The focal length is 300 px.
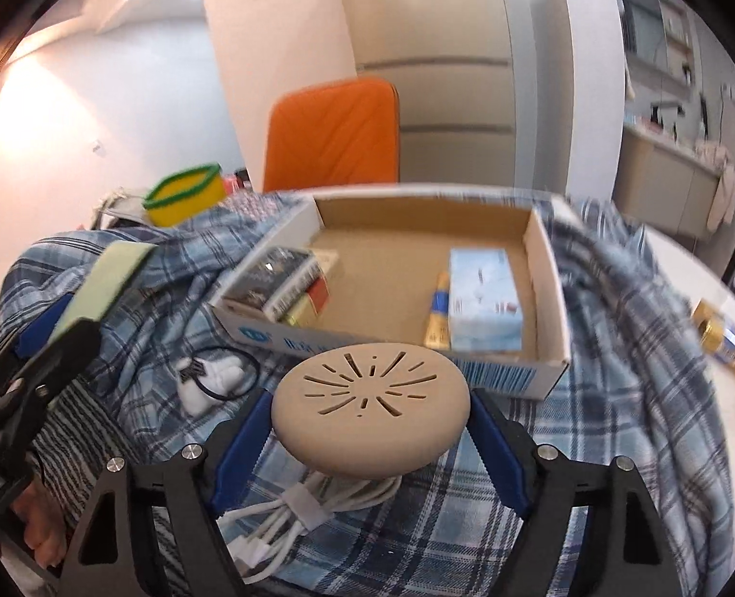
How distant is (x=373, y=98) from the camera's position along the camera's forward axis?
15.63 inches

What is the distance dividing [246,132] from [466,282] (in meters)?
1.814

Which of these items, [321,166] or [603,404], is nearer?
[603,404]

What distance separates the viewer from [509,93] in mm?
699

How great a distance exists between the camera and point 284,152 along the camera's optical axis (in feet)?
1.846

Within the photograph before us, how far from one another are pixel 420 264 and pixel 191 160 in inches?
124.01

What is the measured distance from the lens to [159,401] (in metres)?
0.175

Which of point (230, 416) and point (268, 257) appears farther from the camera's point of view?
point (268, 257)

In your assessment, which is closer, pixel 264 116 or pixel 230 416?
pixel 230 416

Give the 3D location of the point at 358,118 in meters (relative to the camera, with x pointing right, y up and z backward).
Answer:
(-0.015, 0.301, -0.427)

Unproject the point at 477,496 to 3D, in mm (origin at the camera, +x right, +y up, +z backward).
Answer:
(56, -101, -118)

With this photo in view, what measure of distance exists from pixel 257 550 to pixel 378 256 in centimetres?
25.1

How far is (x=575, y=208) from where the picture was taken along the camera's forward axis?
1.050ft

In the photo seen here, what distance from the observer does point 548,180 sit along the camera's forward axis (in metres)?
1.098

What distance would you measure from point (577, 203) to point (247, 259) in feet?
1.363

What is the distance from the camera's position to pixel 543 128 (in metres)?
1.040

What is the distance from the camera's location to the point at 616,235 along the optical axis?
247 mm

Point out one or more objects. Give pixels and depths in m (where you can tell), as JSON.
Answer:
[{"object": "black hair tie", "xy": [216, 377]}, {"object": "tissue pack", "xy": [485, 301], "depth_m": 0.155}, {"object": "dark packet", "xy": [274, 281], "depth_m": 0.200}, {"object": "yellow-blue tube", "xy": [437, 310], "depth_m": 0.193}, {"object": "tan disc", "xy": [370, 411], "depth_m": 0.092}]
